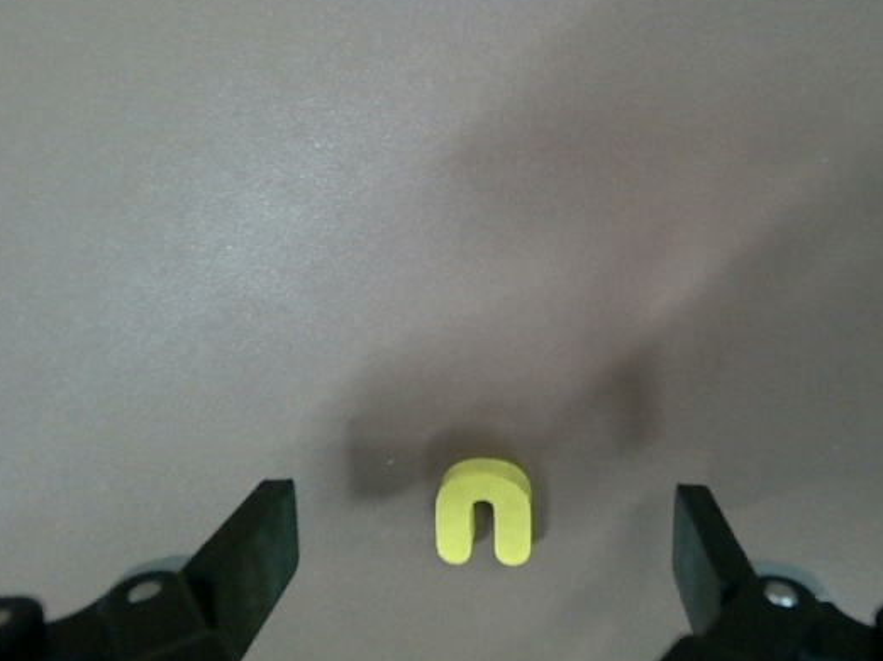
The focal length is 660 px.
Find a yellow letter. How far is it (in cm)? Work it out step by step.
Pixel: (499, 483)
Endpoints: (436, 511), (531, 511)
Apparent size = 531 - 436 = 95 px
Actual size: about 2.3 cm
Distance from the camera = focal length * actual size / apparent size = 660 * 2.3 / 95 = 16.0 cm
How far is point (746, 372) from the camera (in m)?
0.16
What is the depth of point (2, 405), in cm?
16.8
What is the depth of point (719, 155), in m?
0.15
